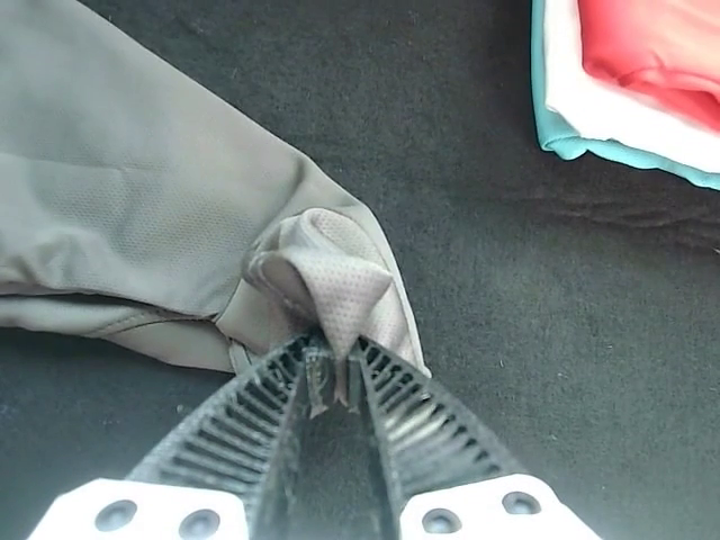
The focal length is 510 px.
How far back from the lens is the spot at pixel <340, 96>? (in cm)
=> 23.8 centimetres
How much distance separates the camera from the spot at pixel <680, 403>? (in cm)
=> 21.9 centimetres
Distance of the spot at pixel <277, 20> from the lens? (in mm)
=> 244 millimetres
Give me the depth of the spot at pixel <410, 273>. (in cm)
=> 22.1 centimetres
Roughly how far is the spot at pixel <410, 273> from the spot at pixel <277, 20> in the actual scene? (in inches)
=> 5.4 inches
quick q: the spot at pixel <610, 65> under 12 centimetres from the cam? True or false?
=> False
